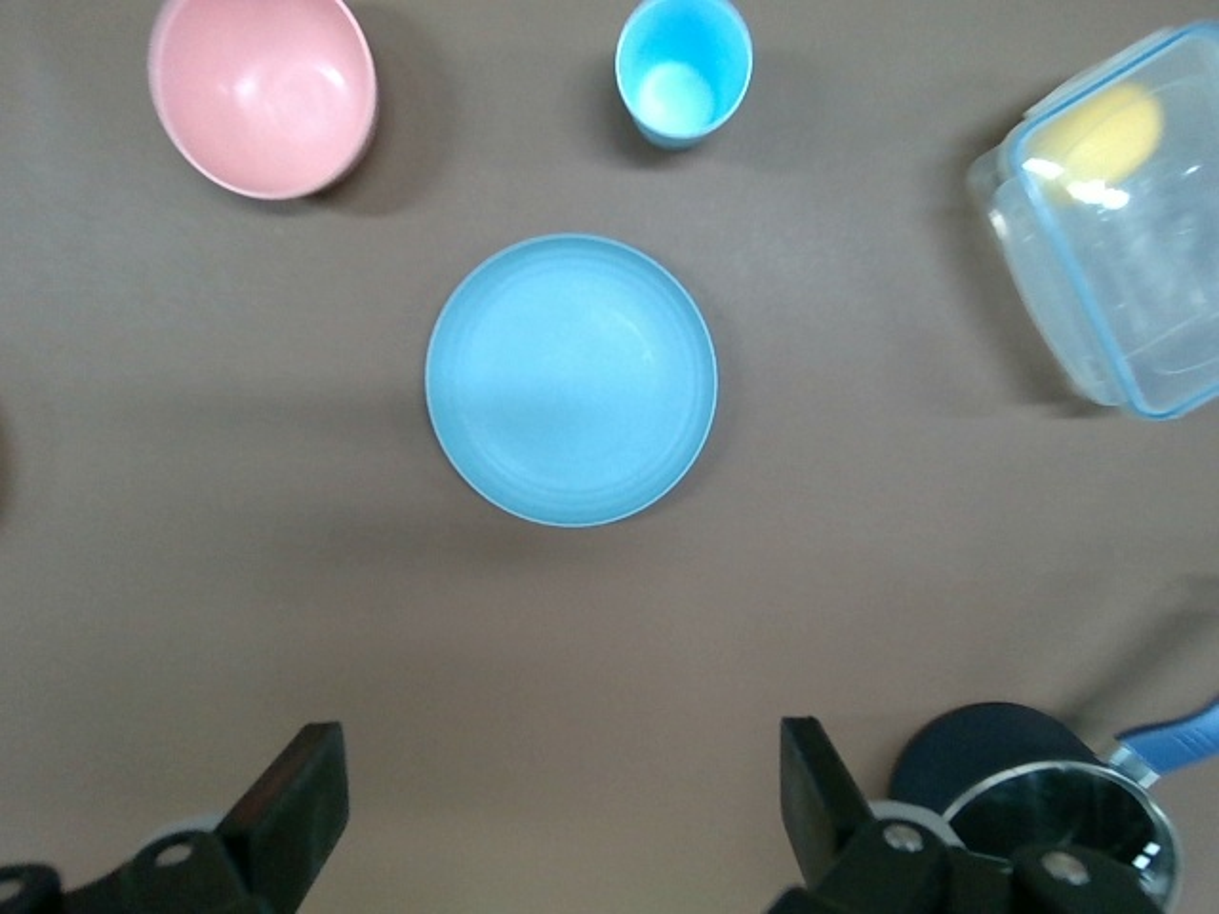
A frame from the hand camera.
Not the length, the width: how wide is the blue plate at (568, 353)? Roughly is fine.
8 in.
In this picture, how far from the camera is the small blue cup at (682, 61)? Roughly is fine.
19 in.
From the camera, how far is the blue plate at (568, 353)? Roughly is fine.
21 in.
